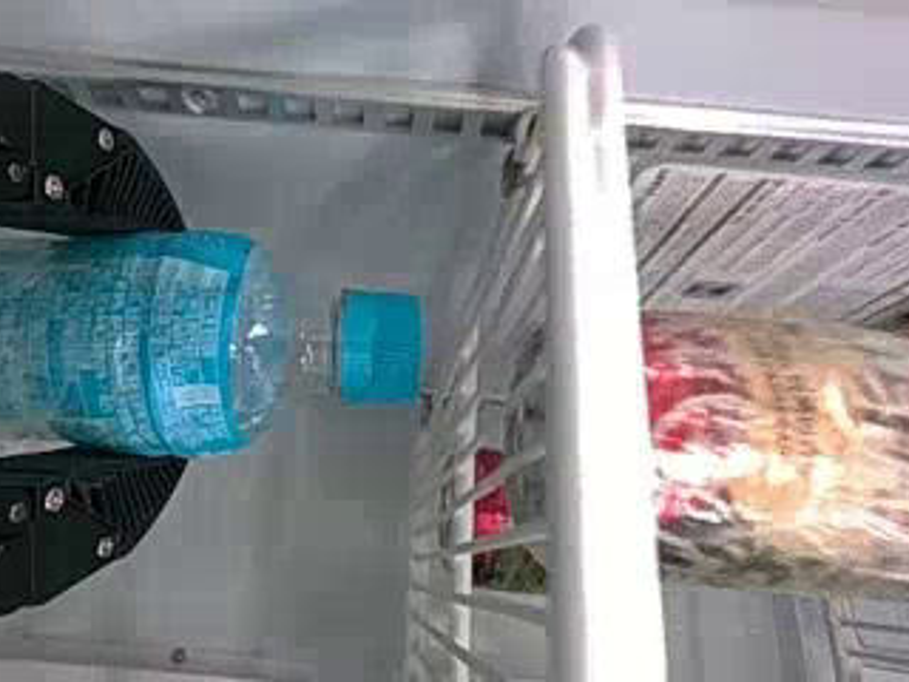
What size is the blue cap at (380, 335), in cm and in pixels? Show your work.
Actual size: about 3.0 cm
Edges: (380, 294), (380, 402)
Size in pixels = 402 - 294 = 108 px
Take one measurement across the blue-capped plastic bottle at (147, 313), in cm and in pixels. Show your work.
Actual size: about 5.6 cm
Edges: (147, 234), (147, 453)
Size in pixels = 453 - 234 = 219 px
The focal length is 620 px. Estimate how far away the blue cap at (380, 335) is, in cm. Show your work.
Depth = focal length * actual size / size in pixels = 620 * 3.0 / 108 = 17.2 cm
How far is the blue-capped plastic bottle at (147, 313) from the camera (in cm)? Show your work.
Depth = focal length * actual size / size in pixels = 620 * 5.6 / 219 = 15.9 cm
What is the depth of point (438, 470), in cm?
33.6
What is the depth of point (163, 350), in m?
0.147
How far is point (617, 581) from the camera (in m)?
0.087
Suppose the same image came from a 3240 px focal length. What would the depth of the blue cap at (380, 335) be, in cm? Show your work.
Depth = focal length * actual size / size in pixels = 3240 * 3.0 / 108 = 90.0 cm
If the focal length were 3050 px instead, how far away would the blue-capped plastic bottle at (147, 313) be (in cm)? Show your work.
Depth = focal length * actual size / size in pixels = 3050 * 5.6 / 219 = 78.0 cm
